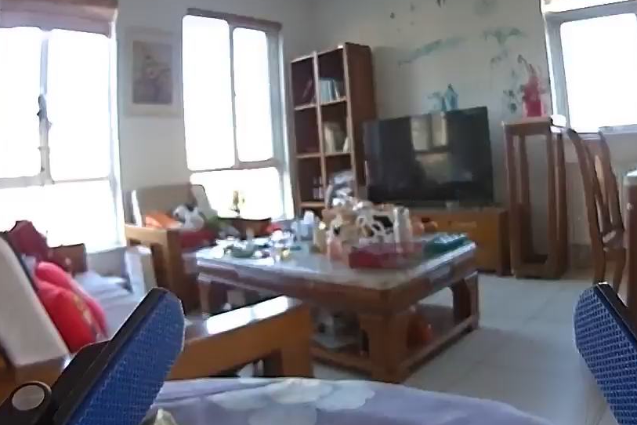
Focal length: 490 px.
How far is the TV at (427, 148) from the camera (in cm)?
378.2
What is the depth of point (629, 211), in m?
1.75
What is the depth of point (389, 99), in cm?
433.6
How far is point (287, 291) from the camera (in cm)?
206.5
